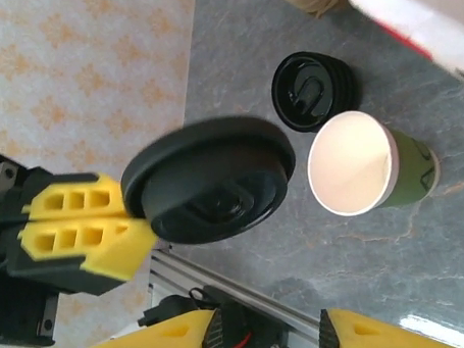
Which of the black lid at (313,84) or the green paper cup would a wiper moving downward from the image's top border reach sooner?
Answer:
the black lid
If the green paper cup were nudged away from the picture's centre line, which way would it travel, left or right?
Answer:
right
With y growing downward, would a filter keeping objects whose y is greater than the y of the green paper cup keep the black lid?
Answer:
no
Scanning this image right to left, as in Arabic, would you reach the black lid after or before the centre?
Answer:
before
